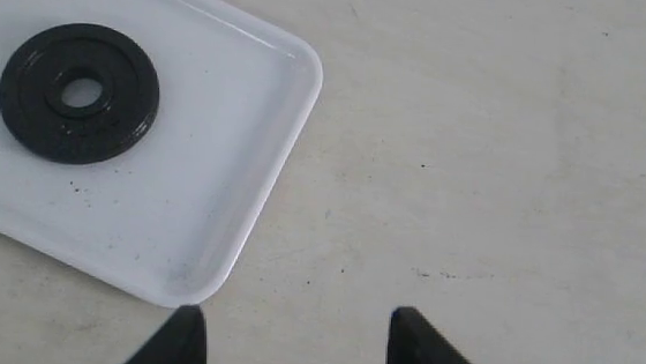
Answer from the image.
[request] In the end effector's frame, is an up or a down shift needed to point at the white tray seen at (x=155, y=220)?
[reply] Down.
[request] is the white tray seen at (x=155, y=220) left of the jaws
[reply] Yes.
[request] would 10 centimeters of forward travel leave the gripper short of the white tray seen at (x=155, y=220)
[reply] Yes.
